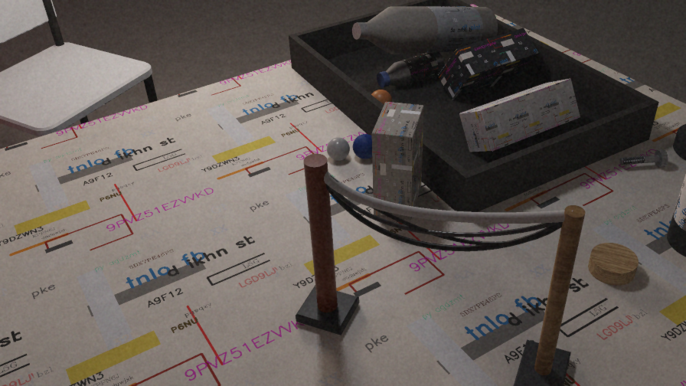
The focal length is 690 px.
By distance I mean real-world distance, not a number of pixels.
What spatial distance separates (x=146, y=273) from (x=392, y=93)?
24.27 inches

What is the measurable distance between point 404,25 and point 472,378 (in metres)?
0.698

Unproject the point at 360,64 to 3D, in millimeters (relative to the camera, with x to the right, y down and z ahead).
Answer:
(38, -273, 1462)

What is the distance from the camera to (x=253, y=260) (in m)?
0.991

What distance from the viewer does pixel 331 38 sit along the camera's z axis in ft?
4.814

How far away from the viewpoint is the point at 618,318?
873 millimetres

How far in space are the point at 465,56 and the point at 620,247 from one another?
0.473 m

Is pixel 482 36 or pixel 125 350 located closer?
pixel 125 350

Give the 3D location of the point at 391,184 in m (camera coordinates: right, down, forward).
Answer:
(0.072, -0.012, 1.016)

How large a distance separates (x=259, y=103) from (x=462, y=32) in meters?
0.422

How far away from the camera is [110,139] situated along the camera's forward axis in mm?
1272

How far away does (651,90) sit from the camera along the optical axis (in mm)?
1326

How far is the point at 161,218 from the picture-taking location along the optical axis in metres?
1.078

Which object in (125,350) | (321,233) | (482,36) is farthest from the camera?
(482,36)

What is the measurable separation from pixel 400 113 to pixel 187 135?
45.7 centimetres

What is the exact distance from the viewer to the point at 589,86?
125.6 cm

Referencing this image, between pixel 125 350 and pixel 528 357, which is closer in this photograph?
pixel 528 357

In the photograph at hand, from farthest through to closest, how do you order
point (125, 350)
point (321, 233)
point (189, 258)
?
1. point (189, 258)
2. point (125, 350)
3. point (321, 233)

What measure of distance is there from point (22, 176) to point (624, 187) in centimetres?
100.7

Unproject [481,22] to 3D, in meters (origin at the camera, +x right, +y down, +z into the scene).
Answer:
(0.276, -0.338, 1.362)

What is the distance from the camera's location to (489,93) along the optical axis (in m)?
1.339

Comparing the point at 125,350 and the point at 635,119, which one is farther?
the point at 635,119

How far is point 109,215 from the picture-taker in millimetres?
1091
